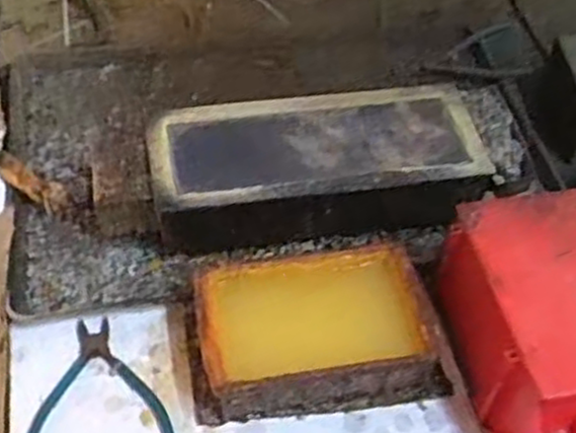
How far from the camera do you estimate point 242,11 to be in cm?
113.5

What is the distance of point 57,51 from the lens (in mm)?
996

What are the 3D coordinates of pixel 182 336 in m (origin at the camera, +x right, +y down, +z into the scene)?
(-0.101, 0.116, 0.722)

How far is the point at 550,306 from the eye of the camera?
0.613 meters

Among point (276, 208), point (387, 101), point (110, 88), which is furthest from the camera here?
point (110, 88)

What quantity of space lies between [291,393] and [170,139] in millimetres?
301

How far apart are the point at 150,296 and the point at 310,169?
0.675 ft

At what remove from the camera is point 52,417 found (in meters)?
0.664

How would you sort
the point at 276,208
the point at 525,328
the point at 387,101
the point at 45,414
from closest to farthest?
the point at 525,328 < the point at 45,414 < the point at 276,208 < the point at 387,101

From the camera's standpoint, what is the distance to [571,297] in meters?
0.618

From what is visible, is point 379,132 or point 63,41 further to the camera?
point 63,41

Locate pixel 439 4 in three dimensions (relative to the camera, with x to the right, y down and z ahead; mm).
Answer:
(238, -328, 1188)

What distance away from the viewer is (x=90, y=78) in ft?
3.227

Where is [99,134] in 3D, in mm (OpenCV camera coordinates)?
(-223, -96, 914)

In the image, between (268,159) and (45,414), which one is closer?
(45,414)

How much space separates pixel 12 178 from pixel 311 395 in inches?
15.93

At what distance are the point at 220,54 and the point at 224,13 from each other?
0.119 metres

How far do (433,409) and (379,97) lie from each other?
366 mm

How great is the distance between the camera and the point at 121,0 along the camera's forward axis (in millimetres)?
1116

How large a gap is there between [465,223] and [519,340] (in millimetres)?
132

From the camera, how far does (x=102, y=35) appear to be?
1.055 metres

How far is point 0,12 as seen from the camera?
1080 millimetres

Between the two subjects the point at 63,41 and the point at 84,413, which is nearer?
the point at 84,413
